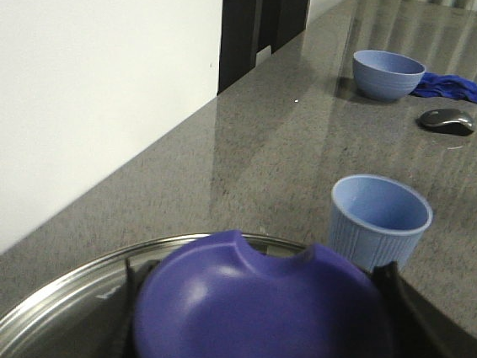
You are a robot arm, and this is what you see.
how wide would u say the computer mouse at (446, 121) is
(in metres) 0.043 metres
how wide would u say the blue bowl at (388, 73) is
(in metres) 0.131 metres
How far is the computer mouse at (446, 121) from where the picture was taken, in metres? 0.731 metres
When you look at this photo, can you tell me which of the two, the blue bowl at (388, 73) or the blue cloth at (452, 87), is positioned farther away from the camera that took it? the blue cloth
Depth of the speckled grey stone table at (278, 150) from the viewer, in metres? 0.611 metres
